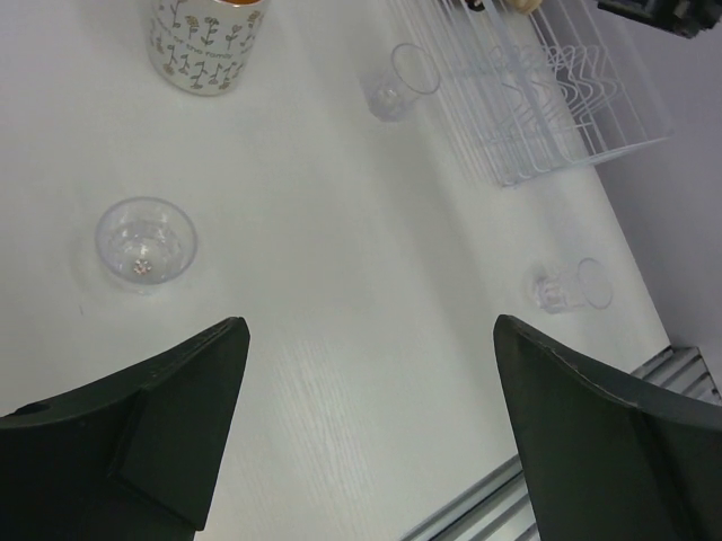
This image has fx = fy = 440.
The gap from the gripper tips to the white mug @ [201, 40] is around 32.1 centimetres.
